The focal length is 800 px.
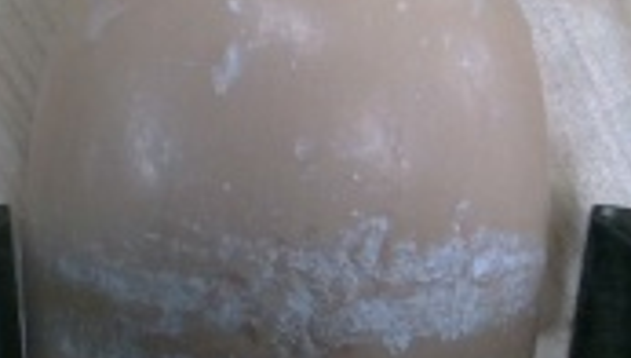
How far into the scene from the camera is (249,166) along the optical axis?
0.225ft

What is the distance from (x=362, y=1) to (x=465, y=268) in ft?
0.083

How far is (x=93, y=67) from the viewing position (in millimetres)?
71

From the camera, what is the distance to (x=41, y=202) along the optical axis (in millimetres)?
74

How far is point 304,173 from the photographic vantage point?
6.9 cm

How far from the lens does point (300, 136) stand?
2.70 inches

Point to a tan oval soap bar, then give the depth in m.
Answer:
(286,158), 0.069 m

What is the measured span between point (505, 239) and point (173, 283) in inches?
1.21

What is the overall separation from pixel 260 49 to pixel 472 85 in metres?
0.019

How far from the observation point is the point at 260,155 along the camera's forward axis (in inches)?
2.70

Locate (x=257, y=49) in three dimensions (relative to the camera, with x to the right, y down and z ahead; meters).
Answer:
(-0.005, -0.011, 0.069)

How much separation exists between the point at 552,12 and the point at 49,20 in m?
0.061

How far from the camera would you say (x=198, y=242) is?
69 millimetres

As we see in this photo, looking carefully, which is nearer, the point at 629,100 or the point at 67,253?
the point at 67,253

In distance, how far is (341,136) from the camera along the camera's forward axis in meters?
0.069

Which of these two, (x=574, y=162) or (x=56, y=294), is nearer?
(x=56, y=294)

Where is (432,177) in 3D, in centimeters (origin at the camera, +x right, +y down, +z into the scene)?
(1.0, 0.0, 7.1)
